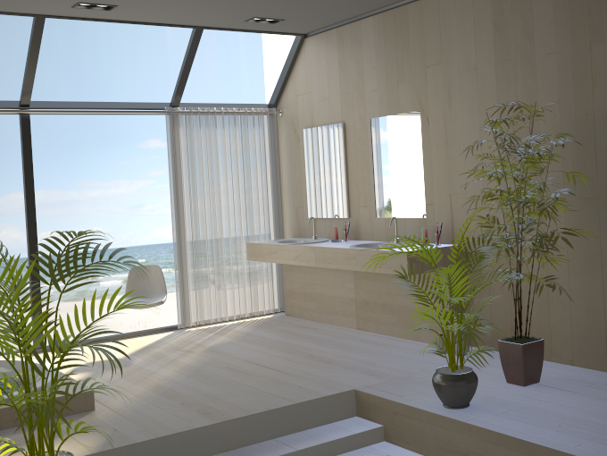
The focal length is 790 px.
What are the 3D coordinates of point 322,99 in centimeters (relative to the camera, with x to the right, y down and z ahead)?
(18, -121, 742)

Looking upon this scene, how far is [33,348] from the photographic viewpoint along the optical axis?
3.20 metres

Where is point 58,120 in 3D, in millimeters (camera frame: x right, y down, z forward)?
(-5193, -2289, 16884)

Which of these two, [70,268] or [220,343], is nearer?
[70,268]

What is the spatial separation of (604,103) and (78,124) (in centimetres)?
1398

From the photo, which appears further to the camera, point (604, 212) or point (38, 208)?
point (38, 208)

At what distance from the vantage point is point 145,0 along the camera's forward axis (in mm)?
5915

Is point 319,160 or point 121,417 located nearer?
point 121,417

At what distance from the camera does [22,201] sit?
16656 mm

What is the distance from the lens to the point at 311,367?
569cm

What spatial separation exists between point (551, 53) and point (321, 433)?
2861mm

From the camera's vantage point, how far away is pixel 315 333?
695 cm

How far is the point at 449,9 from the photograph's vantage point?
5921 millimetres

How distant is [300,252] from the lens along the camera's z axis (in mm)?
6970

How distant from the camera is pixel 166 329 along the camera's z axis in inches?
297

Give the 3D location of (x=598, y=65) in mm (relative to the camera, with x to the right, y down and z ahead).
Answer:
(1857, -1019, 4868)

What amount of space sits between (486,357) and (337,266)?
147cm

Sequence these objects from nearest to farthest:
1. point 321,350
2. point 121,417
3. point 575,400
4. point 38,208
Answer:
1. point 575,400
2. point 121,417
3. point 321,350
4. point 38,208

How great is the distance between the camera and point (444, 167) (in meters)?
6.11

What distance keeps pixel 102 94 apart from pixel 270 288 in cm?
1060

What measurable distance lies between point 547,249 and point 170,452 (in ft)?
8.09

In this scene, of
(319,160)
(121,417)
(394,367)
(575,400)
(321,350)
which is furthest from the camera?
(319,160)

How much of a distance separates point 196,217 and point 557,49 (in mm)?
3797
